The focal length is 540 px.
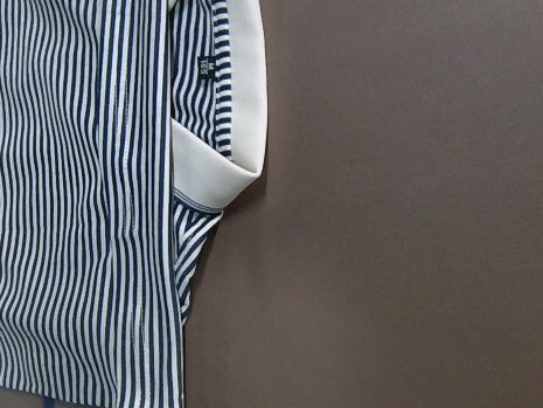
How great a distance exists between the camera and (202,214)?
326 mm

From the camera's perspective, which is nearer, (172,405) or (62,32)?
(172,405)

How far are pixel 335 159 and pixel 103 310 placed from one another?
6.97 inches

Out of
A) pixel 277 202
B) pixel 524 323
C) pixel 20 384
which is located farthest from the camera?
pixel 20 384

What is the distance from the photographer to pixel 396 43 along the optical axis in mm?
292

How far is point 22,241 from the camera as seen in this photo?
38.4 cm

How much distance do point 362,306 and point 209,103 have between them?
15.1 cm

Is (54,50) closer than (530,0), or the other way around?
(530,0)

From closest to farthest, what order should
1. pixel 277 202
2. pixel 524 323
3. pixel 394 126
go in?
pixel 524 323 → pixel 394 126 → pixel 277 202

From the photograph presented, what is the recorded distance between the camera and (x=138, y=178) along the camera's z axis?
0.341m

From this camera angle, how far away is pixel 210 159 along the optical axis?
318 mm

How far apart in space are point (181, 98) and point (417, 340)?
0.199 meters

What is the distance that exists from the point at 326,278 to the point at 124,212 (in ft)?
0.450

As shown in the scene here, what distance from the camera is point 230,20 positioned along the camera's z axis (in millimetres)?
327

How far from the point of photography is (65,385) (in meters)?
0.360

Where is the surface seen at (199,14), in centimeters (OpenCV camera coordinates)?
(-4.4, -11.6, 33.9)

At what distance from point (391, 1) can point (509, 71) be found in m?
0.074

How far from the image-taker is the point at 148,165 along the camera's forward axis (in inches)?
13.28

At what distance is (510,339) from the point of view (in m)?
0.258

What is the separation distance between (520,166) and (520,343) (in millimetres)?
87

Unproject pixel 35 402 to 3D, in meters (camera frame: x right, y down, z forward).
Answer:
(-0.162, 0.137, 0.373)

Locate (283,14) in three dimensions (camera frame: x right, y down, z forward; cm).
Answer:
(0.7, -11.0, 32.1)

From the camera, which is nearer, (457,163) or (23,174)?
(457,163)
